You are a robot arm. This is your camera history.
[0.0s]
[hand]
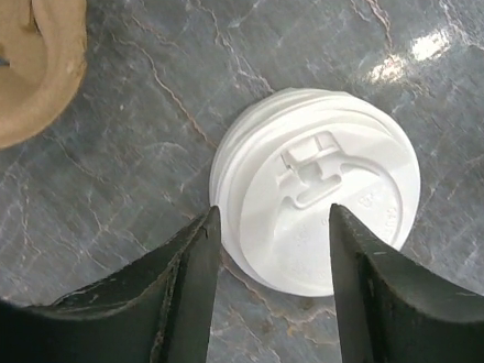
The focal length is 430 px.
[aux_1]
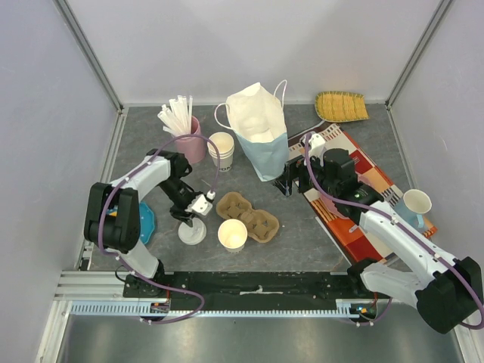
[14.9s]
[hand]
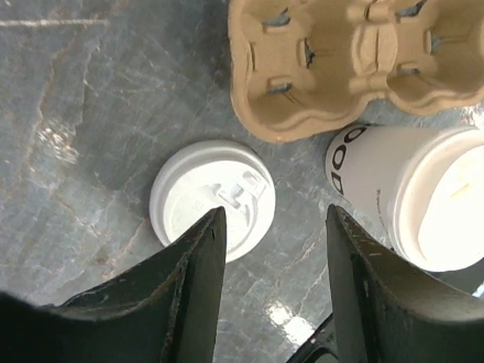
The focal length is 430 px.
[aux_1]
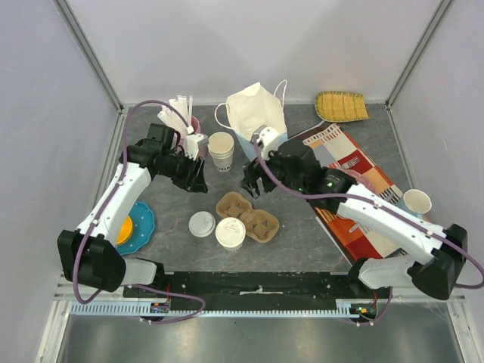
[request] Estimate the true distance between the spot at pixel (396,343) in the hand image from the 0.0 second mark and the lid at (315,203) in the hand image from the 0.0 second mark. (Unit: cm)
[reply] 11.1cm
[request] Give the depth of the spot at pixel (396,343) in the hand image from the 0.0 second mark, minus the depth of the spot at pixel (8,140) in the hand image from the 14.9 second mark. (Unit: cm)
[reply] -20.8cm
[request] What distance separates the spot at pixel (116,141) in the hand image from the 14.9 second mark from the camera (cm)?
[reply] 29.0cm
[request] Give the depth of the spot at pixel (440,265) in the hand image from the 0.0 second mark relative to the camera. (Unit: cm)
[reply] 21.3cm
